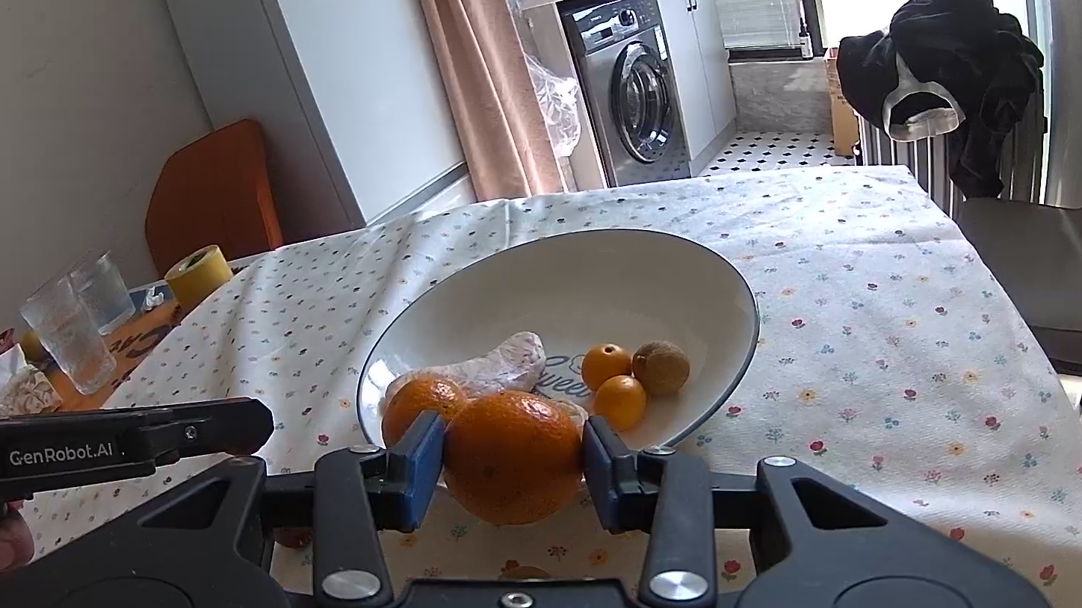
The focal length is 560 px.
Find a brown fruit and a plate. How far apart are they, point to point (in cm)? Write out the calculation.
Brown fruit: at (659, 365), depth ≈ 24.8 cm
Plate: at (631, 287), depth ≈ 32.2 cm
Gap across the image ≈ 3.6 cm
Depth gap = 32.2 − 24.8 = 7.4 cm
Straight-line distance = √(gap across the image² + depth gap²) = √(3.6² + 7.4²) = 8.2 cm
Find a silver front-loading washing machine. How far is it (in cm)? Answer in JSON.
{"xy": [618, 42], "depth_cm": 169.6}
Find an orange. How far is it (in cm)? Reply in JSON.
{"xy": [514, 450], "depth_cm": 12.5}
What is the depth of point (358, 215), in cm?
110.6
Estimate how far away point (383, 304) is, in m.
0.417
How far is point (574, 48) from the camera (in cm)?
154.7
